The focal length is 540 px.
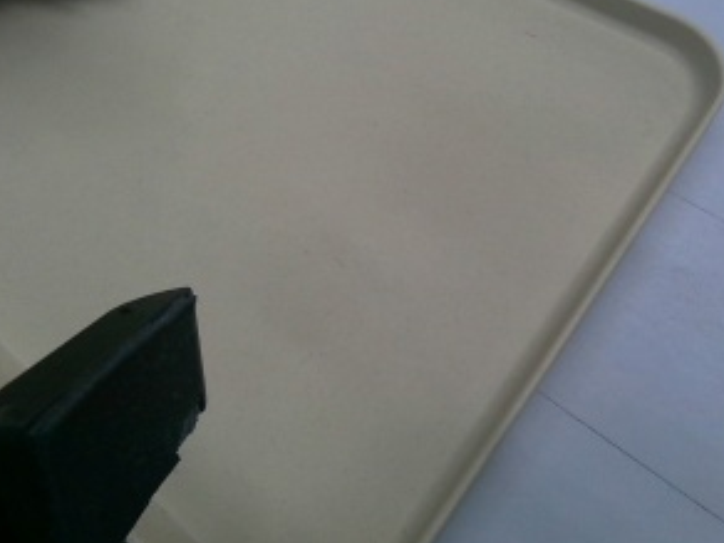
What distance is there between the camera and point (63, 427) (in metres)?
0.061

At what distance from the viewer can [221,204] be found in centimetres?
21.8

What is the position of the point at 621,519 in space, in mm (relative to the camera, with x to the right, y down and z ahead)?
(78, 75, 155)

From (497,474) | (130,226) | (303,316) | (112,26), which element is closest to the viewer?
(497,474)

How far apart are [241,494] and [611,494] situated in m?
0.115

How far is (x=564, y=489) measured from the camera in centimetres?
16.1

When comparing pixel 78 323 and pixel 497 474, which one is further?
pixel 78 323

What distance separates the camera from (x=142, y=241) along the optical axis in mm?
216

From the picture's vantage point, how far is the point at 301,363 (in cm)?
18.8

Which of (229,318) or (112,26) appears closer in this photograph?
(229,318)

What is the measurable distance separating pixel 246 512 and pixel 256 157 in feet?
0.436

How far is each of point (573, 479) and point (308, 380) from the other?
0.091 meters

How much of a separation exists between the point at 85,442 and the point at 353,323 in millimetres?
129

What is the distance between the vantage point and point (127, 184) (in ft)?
0.748

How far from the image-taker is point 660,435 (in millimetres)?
162

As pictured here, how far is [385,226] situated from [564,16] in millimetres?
129

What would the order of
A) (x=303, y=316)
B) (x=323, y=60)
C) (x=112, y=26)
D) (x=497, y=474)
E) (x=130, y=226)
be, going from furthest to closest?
(x=112, y=26), (x=323, y=60), (x=130, y=226), (x=303, y=316), (x=497, y=474)

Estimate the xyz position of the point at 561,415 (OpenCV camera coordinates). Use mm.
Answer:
(65, 47, 169)

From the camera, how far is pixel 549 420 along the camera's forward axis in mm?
169

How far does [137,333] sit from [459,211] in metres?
0.145

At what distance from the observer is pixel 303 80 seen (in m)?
0.238

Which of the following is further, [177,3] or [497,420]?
[177,3]

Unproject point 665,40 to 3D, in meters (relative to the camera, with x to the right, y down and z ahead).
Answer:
(0.128, -0.097, 0.214)
